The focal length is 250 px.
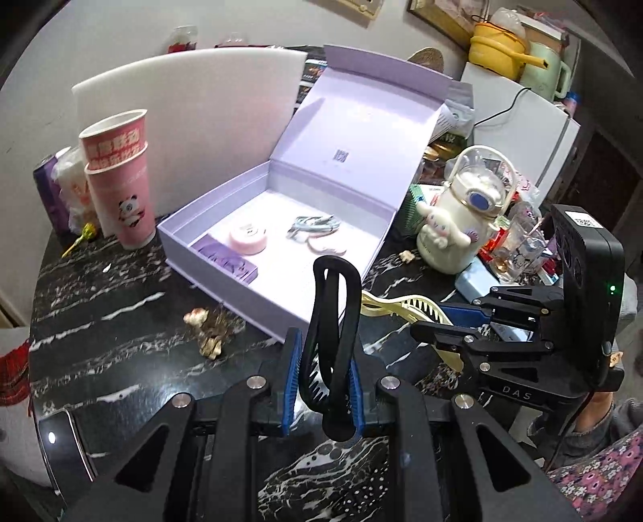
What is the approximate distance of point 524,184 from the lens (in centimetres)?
57.7

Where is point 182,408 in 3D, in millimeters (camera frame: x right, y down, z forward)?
(-44, 43, 61)

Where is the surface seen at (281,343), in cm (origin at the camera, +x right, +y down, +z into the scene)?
(-3.8, 7.1, 23.8)

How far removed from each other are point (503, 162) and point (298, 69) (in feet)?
1.077

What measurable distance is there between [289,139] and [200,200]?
7.20 inches

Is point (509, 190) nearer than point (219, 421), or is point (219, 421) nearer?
point (219, 421)

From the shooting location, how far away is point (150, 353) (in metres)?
0.196

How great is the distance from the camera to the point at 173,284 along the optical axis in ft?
0.838

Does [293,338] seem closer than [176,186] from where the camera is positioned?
Yes

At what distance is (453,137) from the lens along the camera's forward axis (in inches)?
18.51

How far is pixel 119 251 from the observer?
0.266 m

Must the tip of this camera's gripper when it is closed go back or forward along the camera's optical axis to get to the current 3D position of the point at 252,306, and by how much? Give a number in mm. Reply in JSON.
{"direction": "forward", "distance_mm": 93}

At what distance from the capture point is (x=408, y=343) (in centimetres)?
26.2

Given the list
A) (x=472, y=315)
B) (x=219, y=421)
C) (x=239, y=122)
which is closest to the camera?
(x=219, y=421)

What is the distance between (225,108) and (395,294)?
35.0cm

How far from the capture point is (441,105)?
11.93 inches

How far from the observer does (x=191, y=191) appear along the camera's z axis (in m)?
0.332

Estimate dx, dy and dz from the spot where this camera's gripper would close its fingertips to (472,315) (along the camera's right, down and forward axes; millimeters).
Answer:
(121, -1, 36)

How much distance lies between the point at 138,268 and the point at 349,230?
0.310 m

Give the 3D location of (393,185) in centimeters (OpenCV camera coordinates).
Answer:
(10.6, -12.5, 33.0)

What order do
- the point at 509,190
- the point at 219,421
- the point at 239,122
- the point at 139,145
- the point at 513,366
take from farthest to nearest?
the point at 239,122 > the point at 509,190 > the point at 139,145 > the point at 513,366 > the point at 219,421

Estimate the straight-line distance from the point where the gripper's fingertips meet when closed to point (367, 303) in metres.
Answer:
0.058

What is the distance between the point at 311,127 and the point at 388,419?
1.331 ft

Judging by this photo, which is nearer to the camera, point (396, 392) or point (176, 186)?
point (396, 392)

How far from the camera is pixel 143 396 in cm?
16.5

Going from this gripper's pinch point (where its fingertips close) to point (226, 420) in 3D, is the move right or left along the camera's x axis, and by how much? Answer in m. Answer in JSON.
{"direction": "left", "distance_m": 0.027}

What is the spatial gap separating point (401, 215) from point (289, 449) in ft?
1.148
